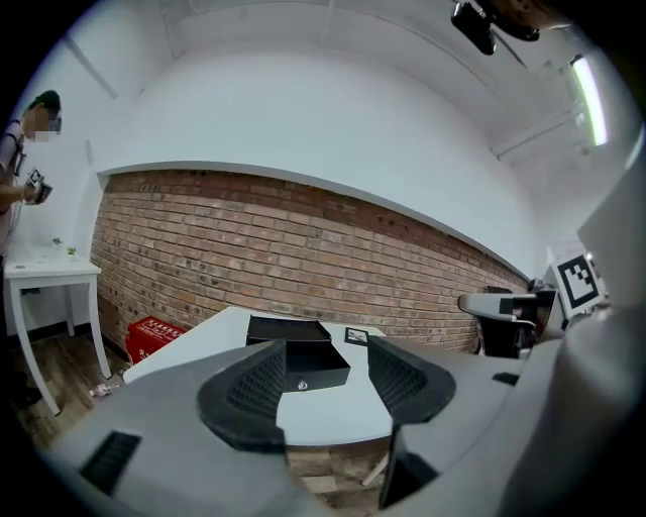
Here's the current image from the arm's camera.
> Find the distance between the spot at [206, 158] and the camera. Answer in a sentence.
The camera is separated from the spot at [206, 158] by 21.4 inches.
> How far does the spot at [206, 264] lie from the point of view of this shot? Answer in a sentence.
Relative to the camera, the spot at [206, 264] sits at a depth of 26.3 inches.
> how far away is the spot at [245, 320] from the camera in this shot
Answer in a sentence.
As far as I can tell, the spot at [245, 320] is 22.5 inches from the camera.
> How far away from the viewer does the spot at [312, 397] sit? Answer in a sentence.
In this image, the depth of the spot at [312, 397] is roughly 10.3 inches.
